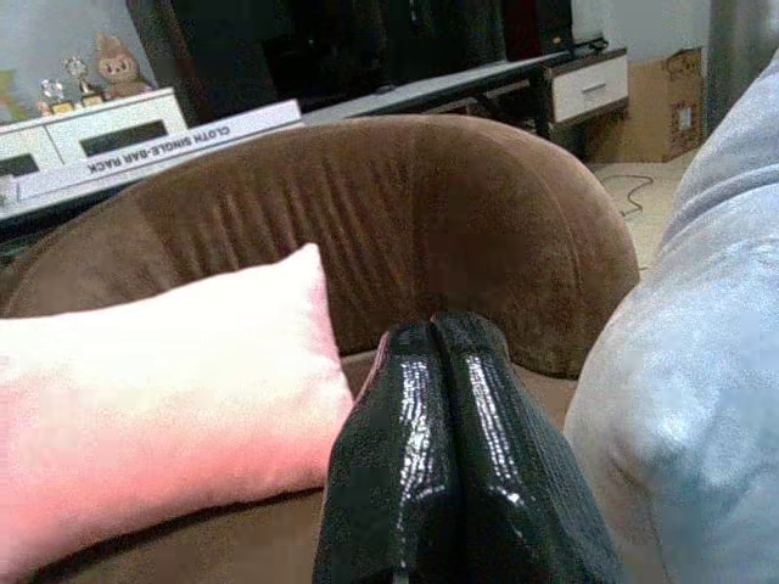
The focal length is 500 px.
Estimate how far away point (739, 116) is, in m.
0.253
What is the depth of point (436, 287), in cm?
75.0
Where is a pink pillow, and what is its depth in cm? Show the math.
Pixel: (199, 396)
Opposite edges: (131, 303), (183, 513)
Apparent span = √((183 - 131)² + (513 - 303)²) = 216 px
True span ≈ 23.6 cm
Depth = focal length × true span / apparent span = 500 × 23.6 / 216 = 54.6 cm
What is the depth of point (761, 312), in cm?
14.7
